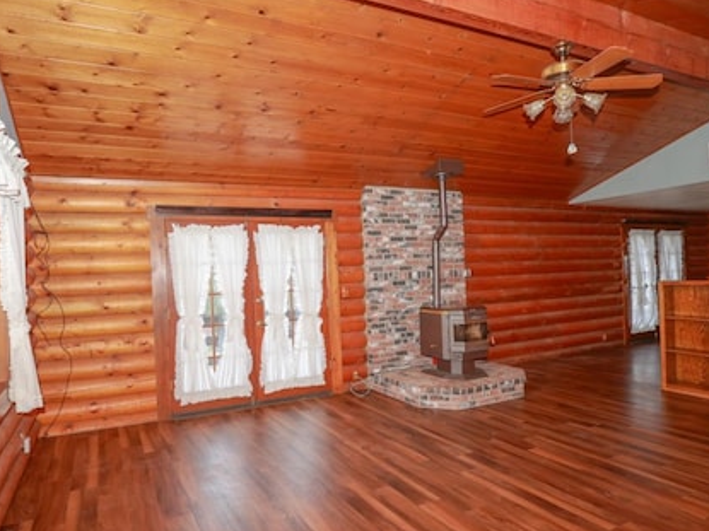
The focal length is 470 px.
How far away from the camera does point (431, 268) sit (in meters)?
6.52

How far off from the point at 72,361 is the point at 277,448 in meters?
2.26

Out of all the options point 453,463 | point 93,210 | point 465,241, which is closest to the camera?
point 453,463

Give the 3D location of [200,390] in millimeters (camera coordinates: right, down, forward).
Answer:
(-1708, 1373, 5002)

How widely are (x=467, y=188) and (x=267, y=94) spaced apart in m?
3.72

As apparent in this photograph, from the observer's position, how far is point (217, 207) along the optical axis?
200 inches

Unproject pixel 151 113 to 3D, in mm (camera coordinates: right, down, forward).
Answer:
(-1735, -1286, 3865)

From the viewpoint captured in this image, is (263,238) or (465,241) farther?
(465,241)

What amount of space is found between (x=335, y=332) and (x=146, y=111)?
129 inches

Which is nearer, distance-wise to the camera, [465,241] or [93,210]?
[93,210]

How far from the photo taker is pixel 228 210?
16.9 ft

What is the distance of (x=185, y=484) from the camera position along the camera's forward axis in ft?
10.7

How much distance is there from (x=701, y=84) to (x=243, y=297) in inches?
192

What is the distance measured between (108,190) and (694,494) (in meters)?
5.34

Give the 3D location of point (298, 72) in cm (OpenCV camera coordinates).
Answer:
(-47, -156, 378)

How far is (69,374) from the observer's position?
4383 millimetres

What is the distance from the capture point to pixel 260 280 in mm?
5392

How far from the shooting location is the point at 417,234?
645 centimetres

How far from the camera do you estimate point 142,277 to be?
4.76m

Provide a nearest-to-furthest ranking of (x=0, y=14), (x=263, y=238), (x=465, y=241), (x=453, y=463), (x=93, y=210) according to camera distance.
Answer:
(x=0, y=14)
(x=453, y=463)
(x=93, y=210)
(x=263, y=238)
(x=465, y=241)

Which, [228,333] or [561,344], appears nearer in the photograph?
[228,333]

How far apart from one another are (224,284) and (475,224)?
3853 mm

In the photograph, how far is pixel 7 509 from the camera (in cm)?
283
